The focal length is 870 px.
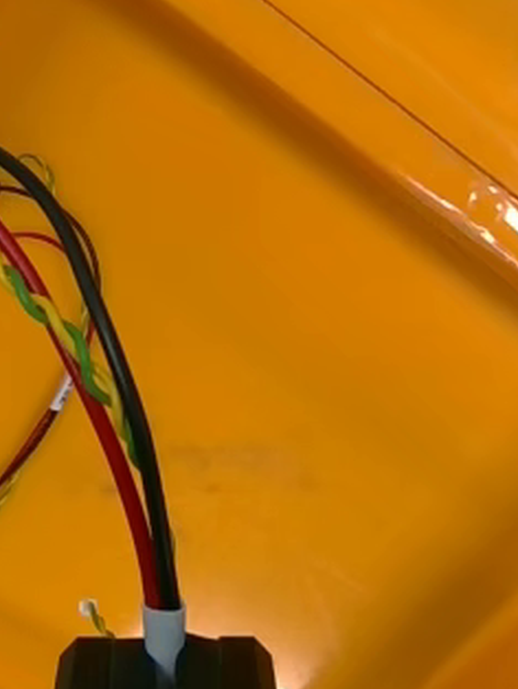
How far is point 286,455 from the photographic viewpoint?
34.5 centimetres

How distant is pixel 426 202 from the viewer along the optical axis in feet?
0.811

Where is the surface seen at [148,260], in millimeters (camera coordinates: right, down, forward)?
(-40, -31, 309)

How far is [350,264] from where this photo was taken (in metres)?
0.318

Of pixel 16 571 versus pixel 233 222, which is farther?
pixel 16 571

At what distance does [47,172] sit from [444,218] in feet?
0.444

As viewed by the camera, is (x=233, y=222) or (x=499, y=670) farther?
(x=499, y=670)

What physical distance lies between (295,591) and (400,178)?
0.196 meters

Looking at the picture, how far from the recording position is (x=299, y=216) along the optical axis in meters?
0.309

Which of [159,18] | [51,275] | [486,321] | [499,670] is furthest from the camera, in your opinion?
[499,670]

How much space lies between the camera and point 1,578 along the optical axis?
0.354 metres

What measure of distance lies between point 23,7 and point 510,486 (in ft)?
0.848

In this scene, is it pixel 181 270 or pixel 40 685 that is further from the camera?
pixel 40 685

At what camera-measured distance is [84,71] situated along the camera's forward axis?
0.923 ft

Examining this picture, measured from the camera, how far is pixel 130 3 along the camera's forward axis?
0.901ft

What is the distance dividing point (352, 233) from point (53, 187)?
108mm

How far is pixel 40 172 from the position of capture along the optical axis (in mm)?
293

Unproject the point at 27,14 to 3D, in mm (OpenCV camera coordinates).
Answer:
(-77, -110, 272)

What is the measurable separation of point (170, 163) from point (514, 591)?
0.227 metres

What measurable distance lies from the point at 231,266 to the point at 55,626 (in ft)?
0.558

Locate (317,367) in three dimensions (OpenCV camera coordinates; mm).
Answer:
(21, 8, 333)

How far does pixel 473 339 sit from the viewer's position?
0.335 metres

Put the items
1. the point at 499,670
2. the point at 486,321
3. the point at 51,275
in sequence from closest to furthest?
the point at 51,275
the point at 486,321
the point at 499,670
